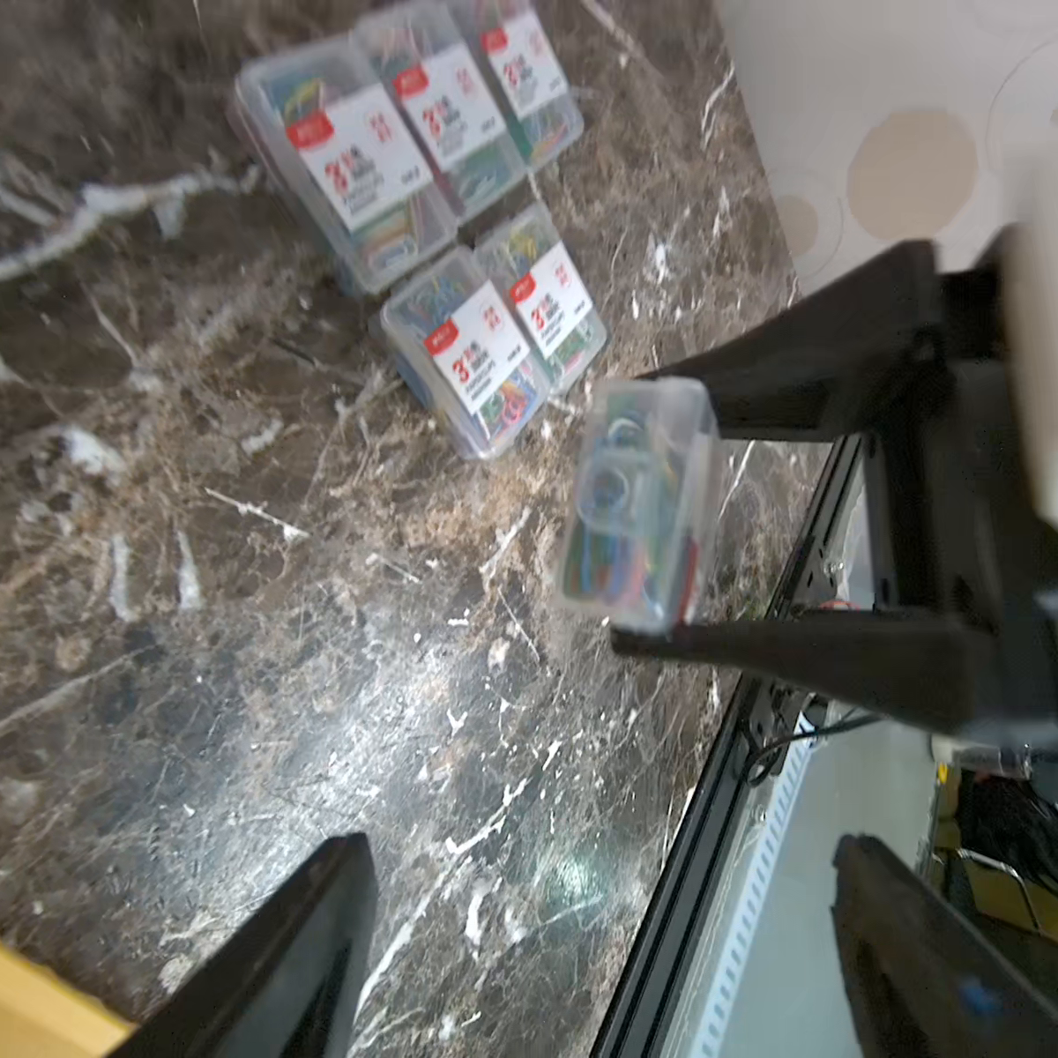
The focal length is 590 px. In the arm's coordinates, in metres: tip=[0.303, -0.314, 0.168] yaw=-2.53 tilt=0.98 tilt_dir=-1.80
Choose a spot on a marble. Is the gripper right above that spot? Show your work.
Marble: at (164, 626)
Where the gripper would land: (255, 728)
Error right in the picture: about -0.028 m
Error up in the picture: about 0.033 m
Picture right, in the arm's axes = (cos(yaw), sin(yaw)) = (cos(-2.53), sin(-2.53)) = (-0.819, -0.574)
Picture up, in the arm's axes = (-sin(yaw), cos(yaw)) = (0.574, -0.819)
Move = error right * picture right + error up * picture up = -0.028 * (-0.819, -0.574) + 0.033 * (0.574, -0.819) = (0.042, -0.011) m
Target = tip + move = (0.303, -0.314) + (0.042, -0.011) = (0.345, -0.325) m
Distance to move = sqrt(0.042^2 + (-0.011)^2) = 0.043 m
Lined up (within 0.02 m)? 0.043 >= 0.02, so no
